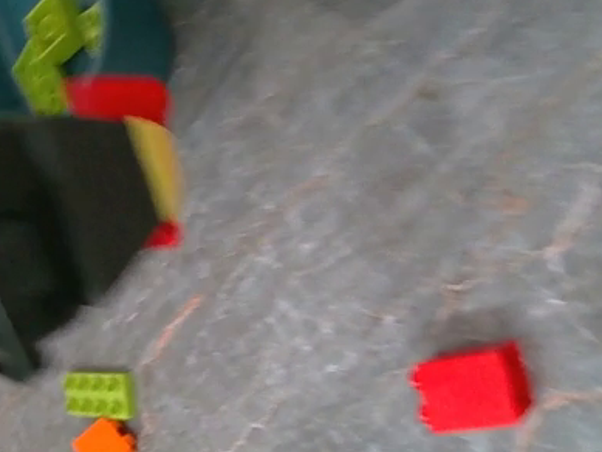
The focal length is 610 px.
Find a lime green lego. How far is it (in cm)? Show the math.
Position in the image: (93, 393)
Endpoints: (99, 372), (99, 417)
Size in the image = 417 − 372 = 45 px
True size ≈ 3.2 cm
Depth = focal length × true size ÷ size in the image = 610 × 3.2 ÷ 45 = 43.4 cm
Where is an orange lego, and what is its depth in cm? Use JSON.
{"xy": [107, 445], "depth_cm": 41.3}
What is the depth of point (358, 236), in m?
0.309
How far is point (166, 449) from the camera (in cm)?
40.9
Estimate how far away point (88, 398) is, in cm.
43.3
